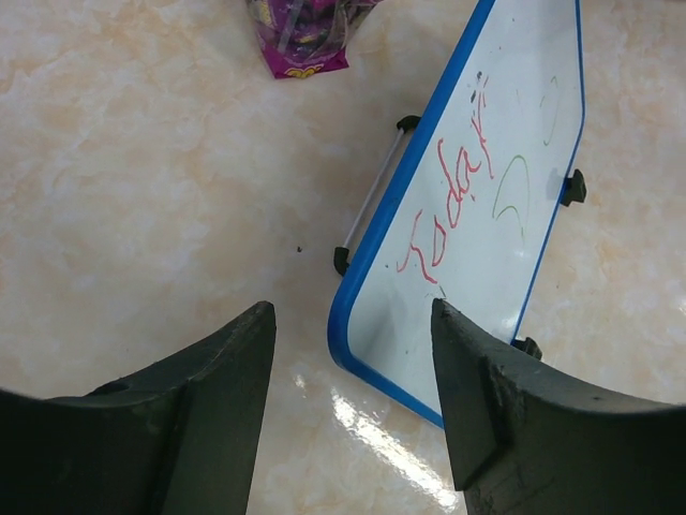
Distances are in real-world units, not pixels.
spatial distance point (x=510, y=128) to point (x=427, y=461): 229 millimetres
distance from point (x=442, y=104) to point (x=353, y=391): 210 millimetres
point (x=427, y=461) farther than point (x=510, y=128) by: 68 millimetres
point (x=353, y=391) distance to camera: 301 millimetres
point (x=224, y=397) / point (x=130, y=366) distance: 229 millimetres
